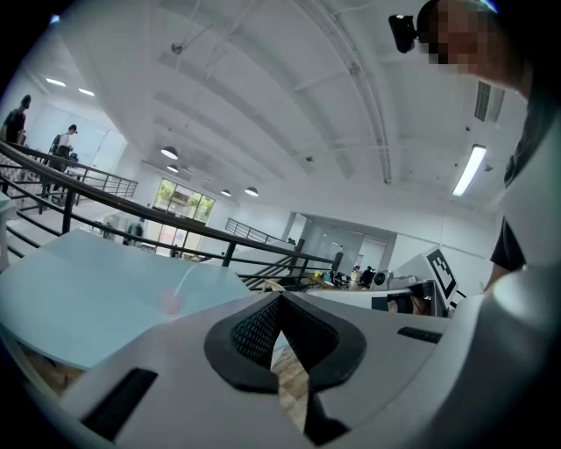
[request] Depth reading at the cup at (169, 302)? [meters]
[reply] 0.43m
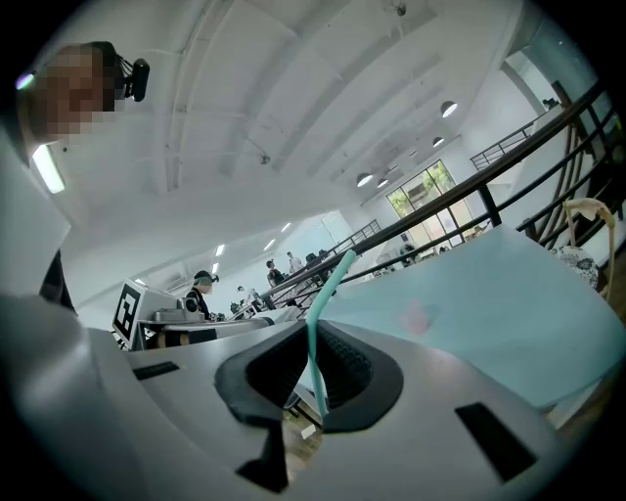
[request] Depth reading at pixel (406, 210)? [meters]
[reply] 6.94m
